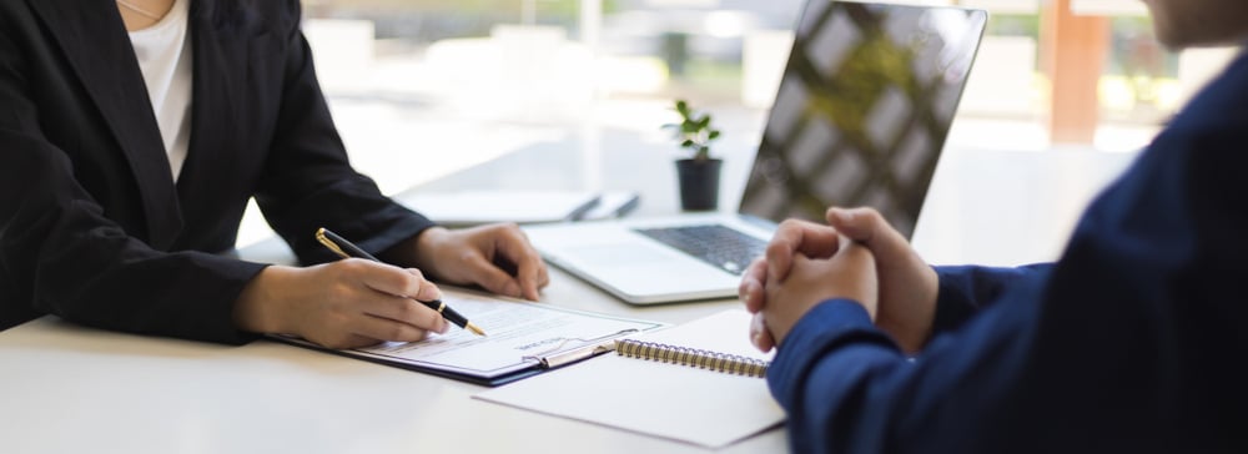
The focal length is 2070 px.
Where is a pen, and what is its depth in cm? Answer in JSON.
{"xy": [361, 253], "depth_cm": 147.9}
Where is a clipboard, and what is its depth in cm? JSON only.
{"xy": [504, 343], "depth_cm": 139.6}
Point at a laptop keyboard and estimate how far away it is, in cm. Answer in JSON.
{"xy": [711, 245], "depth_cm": 179.3}
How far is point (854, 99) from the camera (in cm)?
184.1
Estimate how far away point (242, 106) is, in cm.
172.9
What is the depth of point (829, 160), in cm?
185.4
